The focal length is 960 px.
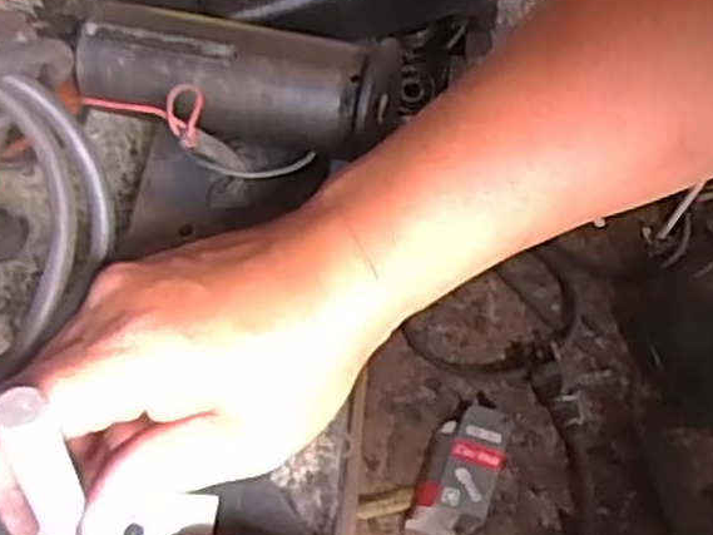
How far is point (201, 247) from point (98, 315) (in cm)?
4.5

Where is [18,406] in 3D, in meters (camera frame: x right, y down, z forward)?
(-0.091, 0.037, 0.264)

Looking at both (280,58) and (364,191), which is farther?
(280,58)

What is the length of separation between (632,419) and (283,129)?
16.53 inches

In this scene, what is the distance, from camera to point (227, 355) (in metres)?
0.30

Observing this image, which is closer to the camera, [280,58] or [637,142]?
[637,142]

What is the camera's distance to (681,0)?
297mm

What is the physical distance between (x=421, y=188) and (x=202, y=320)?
0.08 m

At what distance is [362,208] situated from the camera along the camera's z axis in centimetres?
32.1

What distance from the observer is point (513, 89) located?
0.31 metres

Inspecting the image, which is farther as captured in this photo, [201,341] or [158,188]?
[158,188]

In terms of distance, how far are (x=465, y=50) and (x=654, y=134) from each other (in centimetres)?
20.5

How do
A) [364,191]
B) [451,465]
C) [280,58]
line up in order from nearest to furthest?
1. [364,191]
2. [280,58]
3. [451,465]

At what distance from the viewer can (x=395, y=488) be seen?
698 millimetres

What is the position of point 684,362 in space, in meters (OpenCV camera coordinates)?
(0.233, 0.067, 0.677)

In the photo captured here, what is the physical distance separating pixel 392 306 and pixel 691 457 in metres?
0.44

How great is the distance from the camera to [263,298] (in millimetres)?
303

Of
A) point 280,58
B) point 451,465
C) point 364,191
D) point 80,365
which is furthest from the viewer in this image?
point 451,465

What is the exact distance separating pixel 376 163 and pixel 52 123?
0.360 ft

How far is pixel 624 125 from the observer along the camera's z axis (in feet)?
1.02

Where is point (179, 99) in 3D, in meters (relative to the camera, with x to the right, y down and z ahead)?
(-0.066, -0.063, 0.363)

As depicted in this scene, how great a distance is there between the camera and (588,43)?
30.7cm

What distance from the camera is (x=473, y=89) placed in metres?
0.32
